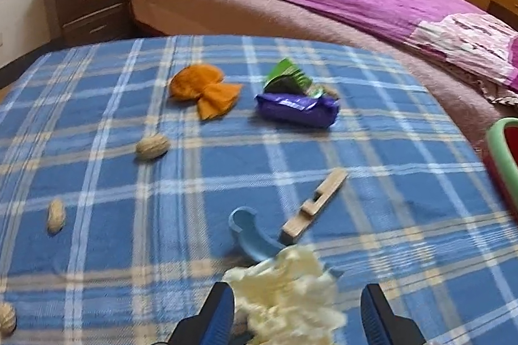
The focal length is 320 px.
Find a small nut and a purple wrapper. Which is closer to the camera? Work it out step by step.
Small nut: pixel (155, 146), depth ≈ 22.2 cm
Purple wrapper: pixel (309, 111), depth ≈ 27.0 cm
Compare the depths: 22.2 < 27.0
Closer to the camera: small nut
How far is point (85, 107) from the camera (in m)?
0.252
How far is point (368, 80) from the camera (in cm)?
37.4
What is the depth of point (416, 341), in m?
0.082
